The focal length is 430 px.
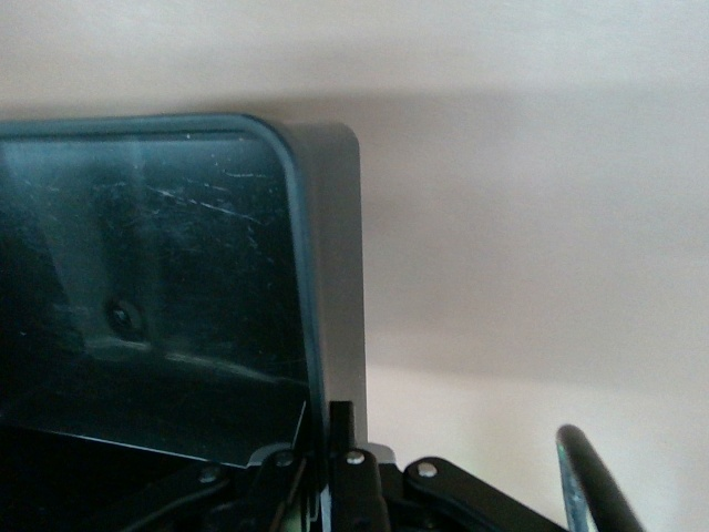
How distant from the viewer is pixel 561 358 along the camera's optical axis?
40.8 cm

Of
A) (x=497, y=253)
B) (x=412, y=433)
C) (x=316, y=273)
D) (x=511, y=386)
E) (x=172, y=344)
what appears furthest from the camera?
(x=412, y=433)

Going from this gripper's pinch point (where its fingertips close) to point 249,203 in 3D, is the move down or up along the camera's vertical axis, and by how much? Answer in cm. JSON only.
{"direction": "up", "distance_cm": 9.2}

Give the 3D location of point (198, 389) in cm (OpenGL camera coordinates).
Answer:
(-10.2, -7.8, -27.4)

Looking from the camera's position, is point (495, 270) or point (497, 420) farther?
point (497, 420)

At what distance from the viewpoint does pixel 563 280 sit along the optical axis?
370mm

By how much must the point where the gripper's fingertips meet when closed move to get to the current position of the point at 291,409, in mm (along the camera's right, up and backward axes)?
(-28, -24, -89)

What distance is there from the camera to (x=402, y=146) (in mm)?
344

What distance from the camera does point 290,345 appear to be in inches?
9.85

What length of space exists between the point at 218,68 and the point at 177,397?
0.833 feet

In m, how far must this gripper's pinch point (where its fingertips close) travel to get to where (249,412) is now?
0.114

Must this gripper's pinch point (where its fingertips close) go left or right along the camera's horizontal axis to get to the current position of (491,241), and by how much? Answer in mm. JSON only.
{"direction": "right", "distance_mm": 125}

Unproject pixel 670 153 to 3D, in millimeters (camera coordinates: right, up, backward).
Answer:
(225, 82, -305)

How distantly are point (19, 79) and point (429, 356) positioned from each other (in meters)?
0.464

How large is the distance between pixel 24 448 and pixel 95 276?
0.373 ft

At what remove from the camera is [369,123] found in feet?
1.114

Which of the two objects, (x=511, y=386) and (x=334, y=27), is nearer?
(x=334, y=27)

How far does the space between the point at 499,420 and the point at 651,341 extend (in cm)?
16.9

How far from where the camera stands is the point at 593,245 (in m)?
0.350

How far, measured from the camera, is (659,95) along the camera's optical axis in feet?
0.950

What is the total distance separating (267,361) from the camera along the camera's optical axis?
260mm

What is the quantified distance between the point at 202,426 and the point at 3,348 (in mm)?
160

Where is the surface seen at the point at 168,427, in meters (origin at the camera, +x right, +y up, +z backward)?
(-0.116, -0.098, -0.261)

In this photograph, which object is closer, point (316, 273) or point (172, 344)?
point (316, 273)

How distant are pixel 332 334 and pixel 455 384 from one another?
340 mm

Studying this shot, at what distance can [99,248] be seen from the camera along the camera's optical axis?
0.831 ft

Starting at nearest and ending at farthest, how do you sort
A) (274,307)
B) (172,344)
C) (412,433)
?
1. (274,307)
2. (172,344)
3. (412,433)
